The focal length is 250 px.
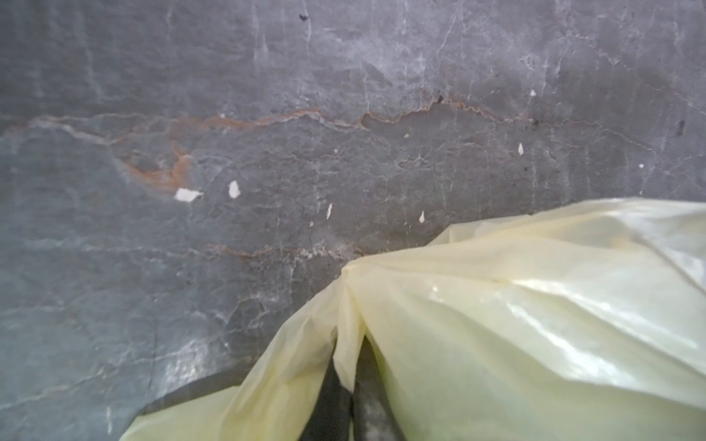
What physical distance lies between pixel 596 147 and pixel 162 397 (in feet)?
0.71

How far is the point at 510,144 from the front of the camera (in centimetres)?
11.4

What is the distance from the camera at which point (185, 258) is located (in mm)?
83

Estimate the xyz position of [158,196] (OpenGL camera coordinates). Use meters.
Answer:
(-0.062, 0.004, -0.079)

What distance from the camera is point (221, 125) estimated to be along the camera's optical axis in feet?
0.27

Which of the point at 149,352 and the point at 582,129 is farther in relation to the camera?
the point at 582,129

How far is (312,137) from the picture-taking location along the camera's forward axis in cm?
9.0

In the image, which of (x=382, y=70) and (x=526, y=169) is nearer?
(x=382, y=70)

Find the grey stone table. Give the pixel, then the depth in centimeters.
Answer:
(191, 286), 8.4 centimeters

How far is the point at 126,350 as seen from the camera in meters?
0.08

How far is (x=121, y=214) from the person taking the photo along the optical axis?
7.7 centimetres

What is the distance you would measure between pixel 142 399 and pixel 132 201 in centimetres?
6.2

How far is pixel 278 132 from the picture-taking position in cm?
8.7

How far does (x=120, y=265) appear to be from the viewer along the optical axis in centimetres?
7.8

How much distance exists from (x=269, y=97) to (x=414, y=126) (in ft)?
0.18

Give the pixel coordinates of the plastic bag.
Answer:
[515,324]

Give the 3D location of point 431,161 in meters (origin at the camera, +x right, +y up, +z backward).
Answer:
(0.033, 0.019, -0.104)
